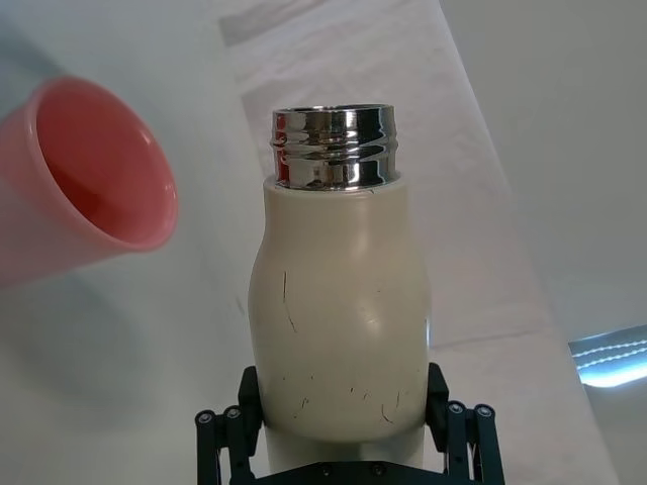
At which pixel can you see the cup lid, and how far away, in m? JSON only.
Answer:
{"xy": [86, 177], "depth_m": 0.177}

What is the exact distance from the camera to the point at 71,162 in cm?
17.1

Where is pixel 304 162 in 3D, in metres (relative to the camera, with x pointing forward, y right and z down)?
(0.116, -0.006, -0.025)

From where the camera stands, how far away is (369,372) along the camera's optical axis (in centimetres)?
12.7

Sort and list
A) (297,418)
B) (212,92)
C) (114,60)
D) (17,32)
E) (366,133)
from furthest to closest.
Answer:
(212,92) → (114,60) → (17,32) → (297,418) → (366,133)

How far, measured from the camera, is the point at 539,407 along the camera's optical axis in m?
0.502

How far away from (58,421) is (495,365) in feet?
1.591

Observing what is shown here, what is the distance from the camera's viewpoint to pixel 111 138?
0.553 feet

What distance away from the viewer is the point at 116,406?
0.685 feet

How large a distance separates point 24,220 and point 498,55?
708 millimetres

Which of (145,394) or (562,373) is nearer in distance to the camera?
(145,394)

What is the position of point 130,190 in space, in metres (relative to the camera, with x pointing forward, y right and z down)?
(0.178, -0.088, -0.026)

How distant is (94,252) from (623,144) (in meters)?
0.765

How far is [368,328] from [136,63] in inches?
13.20

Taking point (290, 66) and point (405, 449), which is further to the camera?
point (290, 66)

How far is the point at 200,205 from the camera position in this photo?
0.363m

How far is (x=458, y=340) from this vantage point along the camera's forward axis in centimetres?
52.6

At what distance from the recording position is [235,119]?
1.723 ft

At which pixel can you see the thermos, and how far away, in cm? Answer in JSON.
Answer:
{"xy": [339, 313], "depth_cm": 12.0}
